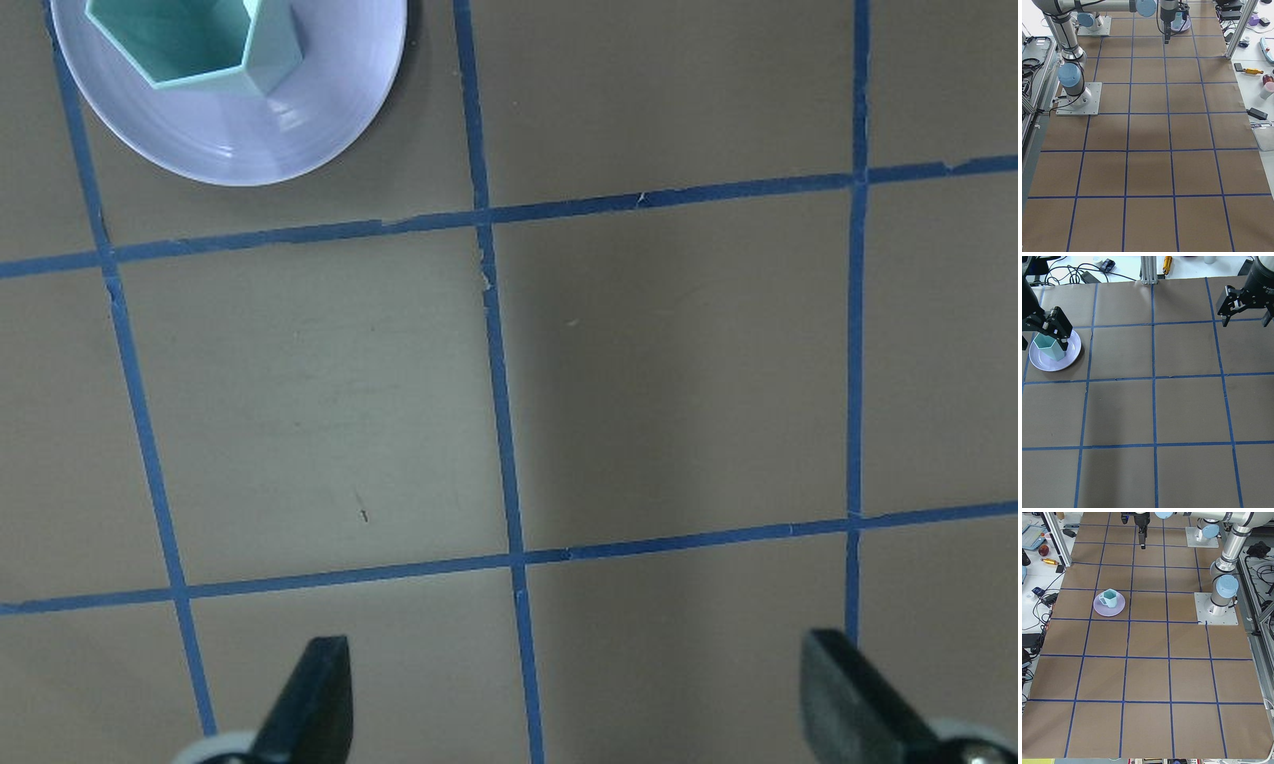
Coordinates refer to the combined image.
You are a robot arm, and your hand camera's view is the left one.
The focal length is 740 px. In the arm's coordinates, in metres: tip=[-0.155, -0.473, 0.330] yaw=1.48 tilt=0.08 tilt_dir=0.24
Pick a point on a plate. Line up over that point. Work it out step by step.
Plate: at (301, 119)
Spot straight below the gripper: (520, 373)
Offset right in the picture ≈ -0.130 m
Offset up in the picture ≈ 0.165 m
Picture right, in the arm's axes = (cos(yaw), sin(yaw)) = (cos(1.48), sin(1.48)) = (0.091, 0.996)
Picture up, in the arm's axes = (-sin(yaw), cos(yaw)) = (-0.996, 0.091)
Move = offset right × picture right + offset up × picture up = -0.130 × (0.091, 0.996) + 0.165 × (-0.996, 0.091) = (-0.176, -0.114) m
New position = tip + move = (-0.155, -0.473) + (-0.176, -0.114) = (-0.331, -0.587) m
Distance to move = √((-0.176)² + (-0.114)²) = 0.210 m
Already lined up (within 0.02 m)? 0.210 ≥ 0.02, so no
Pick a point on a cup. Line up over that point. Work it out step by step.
Cup: at (184, 40)
Spot straight below the gripper: (520, 373)
Offset right in the picture ≈ -0.186 m
Offset up in the picture ≈ 0.204 m
Picture right, in the arm's axes = (cos(yaw), sin(yaw)) = (cos(1.48), sin(1.48)) = (0.091, 0.996)
Picture up, in the arm's axes = (-sin(yaw), cos(yaw)) = (-0.996, 0.091)
Move = offset right × picture right + offset up × picture up = -0.186 × (0.091, 0.996) + 0.204 × (-0.996, 0.091) = (-0.220, -0.167) m
New position = tip + move = (-0.155, -0.473) + (-0.220, -0.167) = (-0.375, -0.640) m
Distance to move = √((-0.220)² + (-0.167)²) = 0.276 m
Already lined up (within 0.02 m)? 0.276 ≥ 0.02, so no
